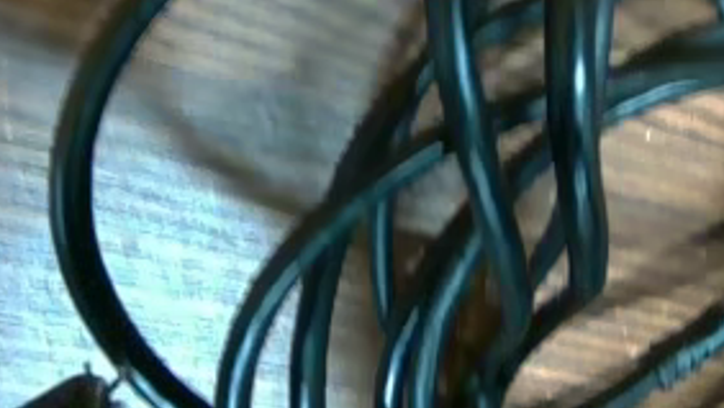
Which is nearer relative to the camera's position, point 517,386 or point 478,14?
point 478,14

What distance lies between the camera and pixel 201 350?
5.85 inches

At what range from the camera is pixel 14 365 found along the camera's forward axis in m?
0.145

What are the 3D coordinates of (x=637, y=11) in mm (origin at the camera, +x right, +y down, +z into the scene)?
(44, -30, 126)

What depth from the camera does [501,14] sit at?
121 mm

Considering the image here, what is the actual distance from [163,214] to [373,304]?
38 mm

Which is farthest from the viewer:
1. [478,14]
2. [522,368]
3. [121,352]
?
[522,368]

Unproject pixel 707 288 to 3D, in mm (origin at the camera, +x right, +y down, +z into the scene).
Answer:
(67, 17, 158)

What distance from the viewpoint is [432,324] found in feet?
0.455

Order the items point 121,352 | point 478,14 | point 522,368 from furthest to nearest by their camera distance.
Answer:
point 522,368
point 121,352
point 478,14

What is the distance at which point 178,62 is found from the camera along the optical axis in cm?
12.2

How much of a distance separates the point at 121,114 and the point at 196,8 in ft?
0.064

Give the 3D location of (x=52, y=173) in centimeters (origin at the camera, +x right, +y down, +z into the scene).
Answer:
(-4.4, -0.5, 12.6)

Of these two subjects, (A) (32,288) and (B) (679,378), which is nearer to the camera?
(A) (32,288)

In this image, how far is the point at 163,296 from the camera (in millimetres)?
142

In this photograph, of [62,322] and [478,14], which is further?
[62,322]

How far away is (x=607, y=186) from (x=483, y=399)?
0.147ft

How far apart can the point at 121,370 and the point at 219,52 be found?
0.056 meters

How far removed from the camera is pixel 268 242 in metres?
0.139

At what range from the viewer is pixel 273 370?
152mm

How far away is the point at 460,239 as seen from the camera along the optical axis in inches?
5.27

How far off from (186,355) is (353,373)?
0.097 feet

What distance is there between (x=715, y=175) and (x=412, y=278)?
0.189ft
